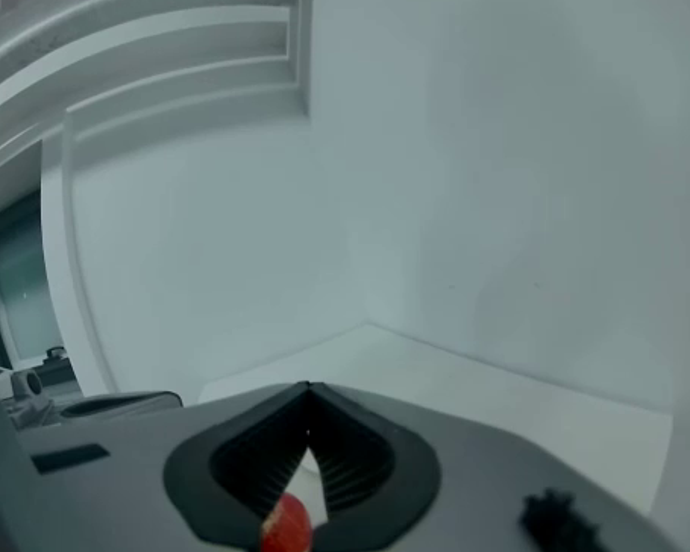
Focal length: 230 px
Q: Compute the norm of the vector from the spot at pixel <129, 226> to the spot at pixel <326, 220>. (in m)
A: ~0.667 metres
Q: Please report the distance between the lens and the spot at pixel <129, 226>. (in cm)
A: ~52.1 centimetres
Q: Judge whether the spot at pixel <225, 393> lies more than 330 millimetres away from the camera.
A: yes
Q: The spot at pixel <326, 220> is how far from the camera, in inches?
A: ~31.3 inches
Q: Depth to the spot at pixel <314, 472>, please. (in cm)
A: ~26.5 centimetres
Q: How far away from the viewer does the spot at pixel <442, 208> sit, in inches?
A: ~16.4 inches
